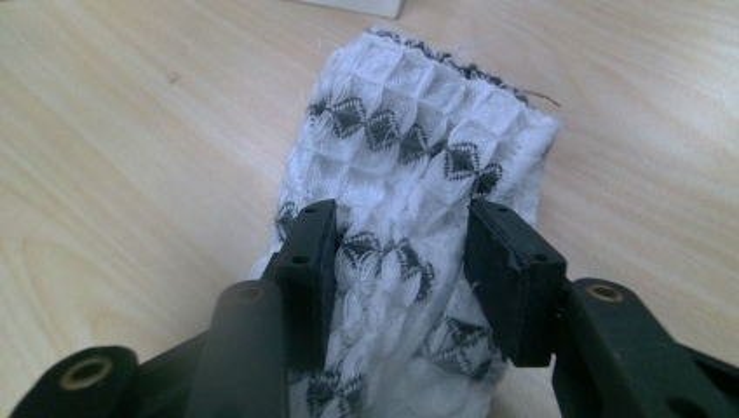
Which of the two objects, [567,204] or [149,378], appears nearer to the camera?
[149,378]

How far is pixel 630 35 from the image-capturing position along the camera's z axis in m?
0.159

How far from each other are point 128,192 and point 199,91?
1.98 inches

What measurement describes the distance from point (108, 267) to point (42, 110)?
0.281 ft

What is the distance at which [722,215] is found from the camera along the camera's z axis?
4.86 inches

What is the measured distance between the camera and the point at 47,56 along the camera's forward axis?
17.5 cm

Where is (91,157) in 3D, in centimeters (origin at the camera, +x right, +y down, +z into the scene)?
(-10.9, -2.0, 14.8)

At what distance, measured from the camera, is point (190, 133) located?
14.9 cm

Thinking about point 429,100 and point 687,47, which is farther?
point 687,47

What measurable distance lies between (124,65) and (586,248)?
20.1 centimetres

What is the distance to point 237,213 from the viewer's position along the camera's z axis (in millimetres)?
133

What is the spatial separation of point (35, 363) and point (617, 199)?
7.64 inches

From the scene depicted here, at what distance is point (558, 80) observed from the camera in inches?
5.90

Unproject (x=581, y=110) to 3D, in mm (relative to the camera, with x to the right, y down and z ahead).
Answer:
(81, -37, 143)

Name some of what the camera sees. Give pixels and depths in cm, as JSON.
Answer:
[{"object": "wooden table", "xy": [131, 131], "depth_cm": 15.2}]

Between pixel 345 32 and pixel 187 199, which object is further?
pixel 345 32

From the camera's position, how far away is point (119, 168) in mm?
145

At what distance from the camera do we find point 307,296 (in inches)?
2.80
